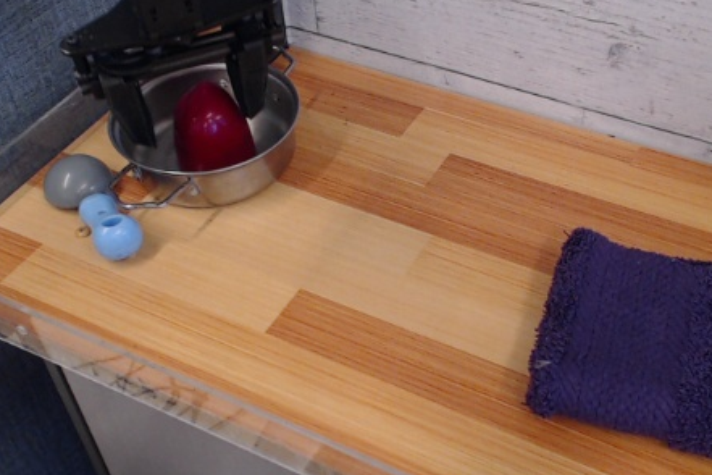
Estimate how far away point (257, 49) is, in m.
0.474
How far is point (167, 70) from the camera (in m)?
0.474
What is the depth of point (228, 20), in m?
0.460
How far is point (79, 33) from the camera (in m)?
0.452
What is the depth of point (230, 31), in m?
0.480
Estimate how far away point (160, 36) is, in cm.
44.9
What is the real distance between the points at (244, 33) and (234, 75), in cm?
3.7
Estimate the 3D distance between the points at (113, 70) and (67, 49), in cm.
2.3
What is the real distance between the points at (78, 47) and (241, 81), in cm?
7.9
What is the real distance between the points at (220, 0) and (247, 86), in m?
0.045
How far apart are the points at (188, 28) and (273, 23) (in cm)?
4.7
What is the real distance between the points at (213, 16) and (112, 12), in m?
0.048
